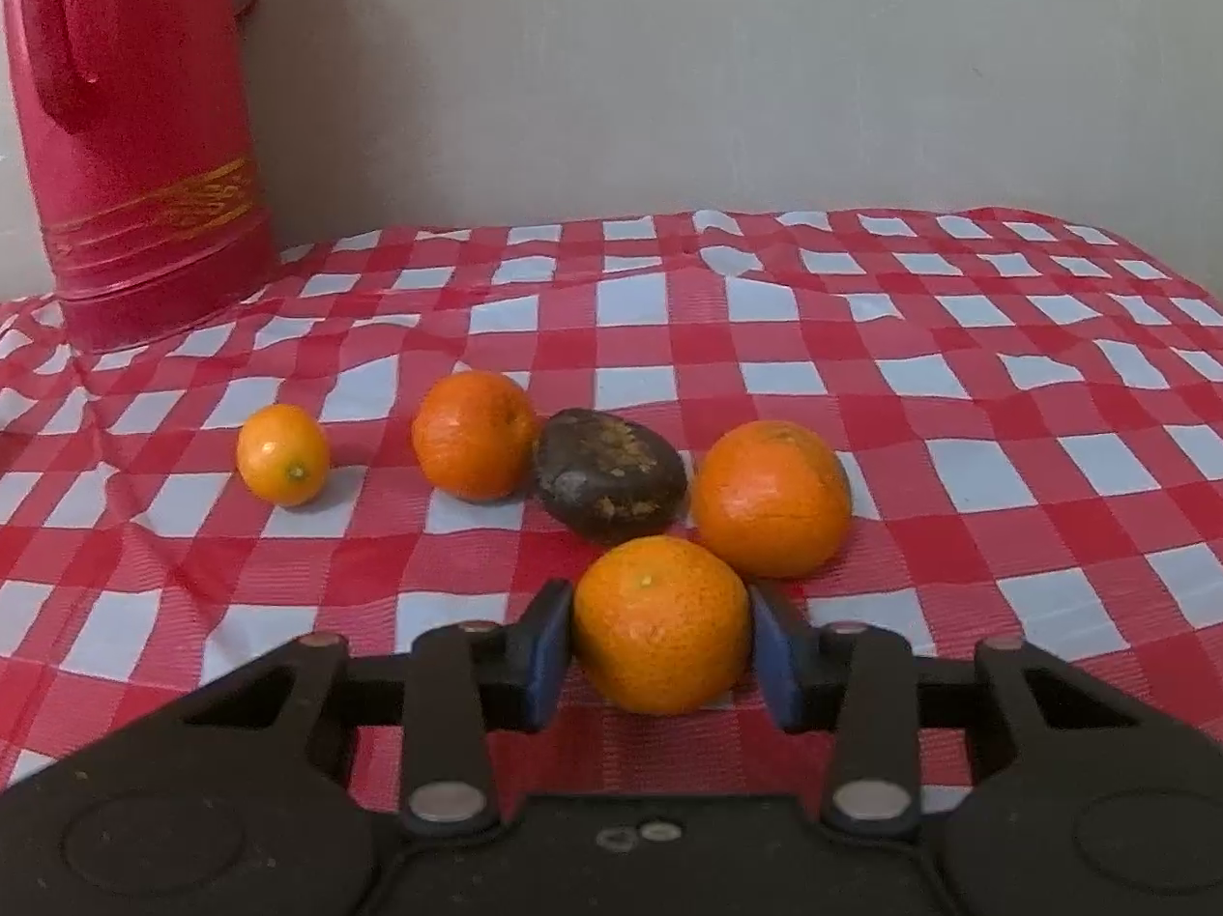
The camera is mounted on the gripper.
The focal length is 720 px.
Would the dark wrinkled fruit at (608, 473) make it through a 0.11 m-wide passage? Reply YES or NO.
YES
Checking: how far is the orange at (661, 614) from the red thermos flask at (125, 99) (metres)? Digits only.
0.360
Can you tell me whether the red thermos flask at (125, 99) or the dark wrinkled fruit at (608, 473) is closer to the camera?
dark wrinkled fruit
